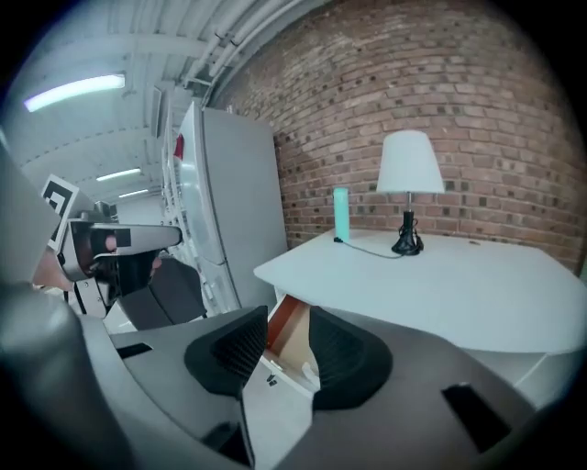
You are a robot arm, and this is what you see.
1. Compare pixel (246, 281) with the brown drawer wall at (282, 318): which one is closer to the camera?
The brown drawer wall at (282, 318)
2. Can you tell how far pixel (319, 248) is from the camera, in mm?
Around 538 millimetres
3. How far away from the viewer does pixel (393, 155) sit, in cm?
Around 30.5 centimetres
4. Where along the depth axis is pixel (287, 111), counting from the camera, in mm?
Around 757 millimetres
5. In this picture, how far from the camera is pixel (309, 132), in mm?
Around 727 millimetres
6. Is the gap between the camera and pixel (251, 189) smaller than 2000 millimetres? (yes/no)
Yes
